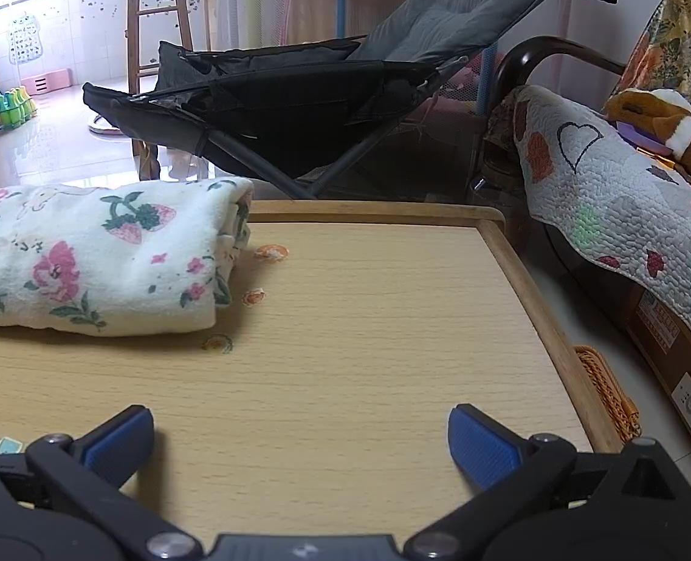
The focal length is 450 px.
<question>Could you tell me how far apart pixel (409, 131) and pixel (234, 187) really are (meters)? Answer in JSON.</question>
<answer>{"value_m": 1.097}</answer>
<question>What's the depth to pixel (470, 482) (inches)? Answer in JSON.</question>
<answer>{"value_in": 5.5}</answer>
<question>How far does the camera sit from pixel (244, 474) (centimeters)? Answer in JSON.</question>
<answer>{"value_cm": 13.6}</answer>
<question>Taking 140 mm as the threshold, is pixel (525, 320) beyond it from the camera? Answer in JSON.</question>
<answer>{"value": true}</answer>
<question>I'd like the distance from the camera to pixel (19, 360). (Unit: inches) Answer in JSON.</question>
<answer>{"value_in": 6.5}</answer>
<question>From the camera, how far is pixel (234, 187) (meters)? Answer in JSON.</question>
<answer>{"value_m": 0.202}</answer>
